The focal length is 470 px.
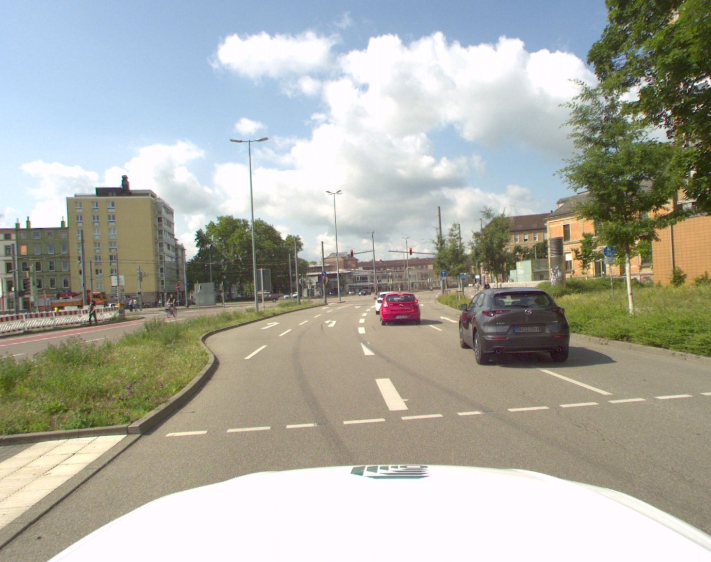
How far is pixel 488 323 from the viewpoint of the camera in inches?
342

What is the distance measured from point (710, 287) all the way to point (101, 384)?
28.4 meters

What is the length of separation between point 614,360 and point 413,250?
151ft

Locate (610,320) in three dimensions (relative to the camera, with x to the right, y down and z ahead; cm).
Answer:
(658, 101, 1170)

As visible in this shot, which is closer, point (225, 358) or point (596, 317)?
point (225, 358)

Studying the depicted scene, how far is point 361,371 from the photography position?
896 cm

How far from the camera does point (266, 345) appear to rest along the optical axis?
14.4 metres

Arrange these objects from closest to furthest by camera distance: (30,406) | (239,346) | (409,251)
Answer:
1. (30,406)
2. (239,346)
3. (409,251)

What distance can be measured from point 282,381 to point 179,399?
1.96 metres

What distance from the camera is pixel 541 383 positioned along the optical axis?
722 centimetres

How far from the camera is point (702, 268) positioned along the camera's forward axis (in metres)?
28.2

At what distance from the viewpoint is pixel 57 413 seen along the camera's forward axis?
20.6 feet

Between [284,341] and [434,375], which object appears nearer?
[434,375]

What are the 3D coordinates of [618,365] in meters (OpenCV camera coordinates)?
(4.86, 1.54, 8.37)

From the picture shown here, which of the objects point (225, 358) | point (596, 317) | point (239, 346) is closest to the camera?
point (225, 358)

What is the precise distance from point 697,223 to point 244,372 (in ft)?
101

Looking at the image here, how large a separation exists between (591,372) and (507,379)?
5.05 ft

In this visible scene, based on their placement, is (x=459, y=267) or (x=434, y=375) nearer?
(x=434, y=375)

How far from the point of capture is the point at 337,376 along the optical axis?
27.9ft

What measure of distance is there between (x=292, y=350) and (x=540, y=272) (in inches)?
2224

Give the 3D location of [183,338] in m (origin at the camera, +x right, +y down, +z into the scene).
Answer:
(-5.62, 1.90, 15.93)

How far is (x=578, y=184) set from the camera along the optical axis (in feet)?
38.1

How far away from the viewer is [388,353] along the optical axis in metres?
11.4
